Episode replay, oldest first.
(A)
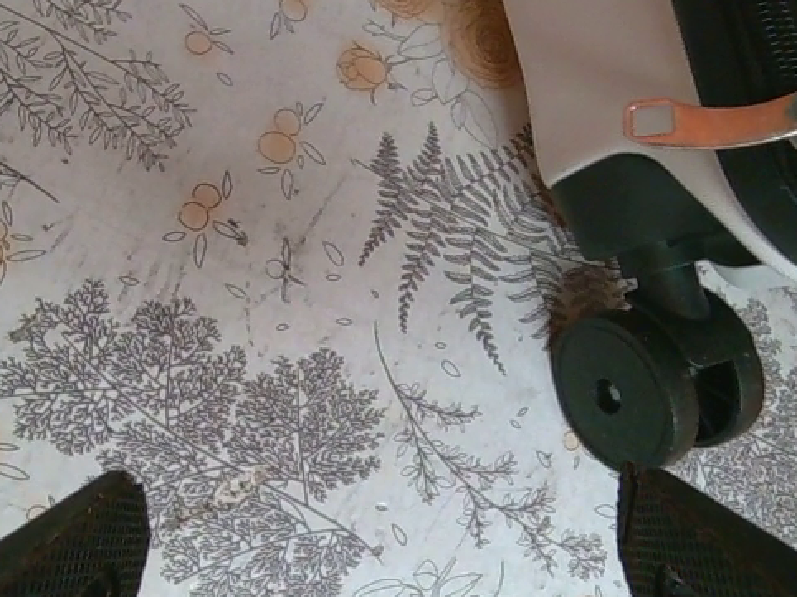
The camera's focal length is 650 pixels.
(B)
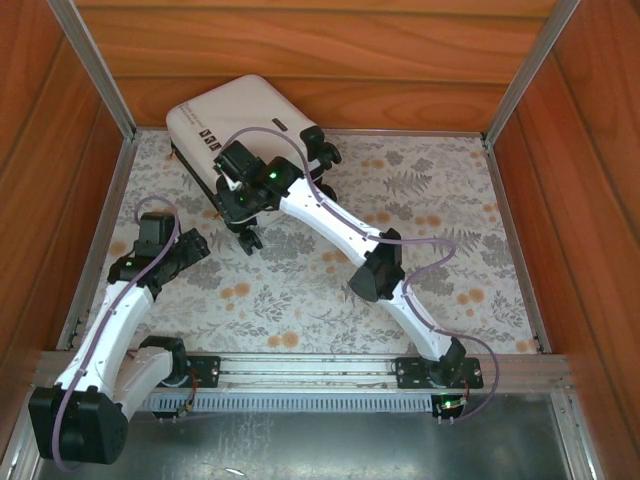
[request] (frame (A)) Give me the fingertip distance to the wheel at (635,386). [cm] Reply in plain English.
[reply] Close to 13.7 cm.
